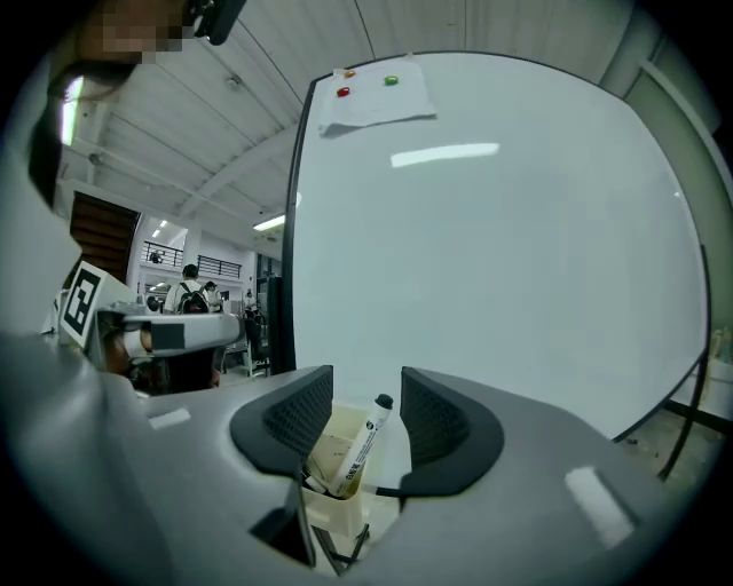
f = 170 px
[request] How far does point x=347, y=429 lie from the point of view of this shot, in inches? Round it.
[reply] about 6 in
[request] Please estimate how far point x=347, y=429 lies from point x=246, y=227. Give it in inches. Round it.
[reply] about 148 in
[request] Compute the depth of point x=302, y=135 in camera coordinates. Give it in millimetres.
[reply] about 241 mm
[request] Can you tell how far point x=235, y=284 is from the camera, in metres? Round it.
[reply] about 4.47 m
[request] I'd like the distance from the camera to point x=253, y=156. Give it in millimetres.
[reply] about 1315 mm
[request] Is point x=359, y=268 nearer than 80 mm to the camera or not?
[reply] no
